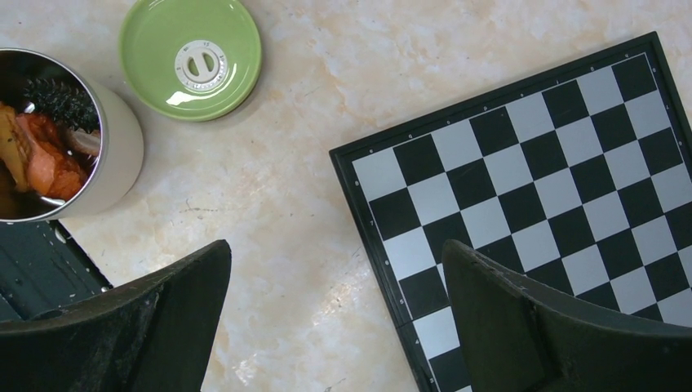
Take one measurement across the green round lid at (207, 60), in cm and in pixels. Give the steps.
Physical span ≈ 11.3 cm
Opposite edges: (121, 60), (260, 60)
Span in the image = 260 − 121 = 139 px
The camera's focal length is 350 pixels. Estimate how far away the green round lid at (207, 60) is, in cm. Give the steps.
Depth = focal length × physical span ÷ span in the image = 350 × 11.3 ÷ 139 = 28.5 cm
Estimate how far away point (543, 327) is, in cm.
7.6
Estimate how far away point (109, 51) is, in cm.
29.8
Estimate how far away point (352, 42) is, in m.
0.315
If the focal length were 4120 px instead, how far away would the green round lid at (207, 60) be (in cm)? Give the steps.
Depth = focal length × physical span ÷ span in the image = 4120 × 11.3 ÷ 139 = 334.9 cm
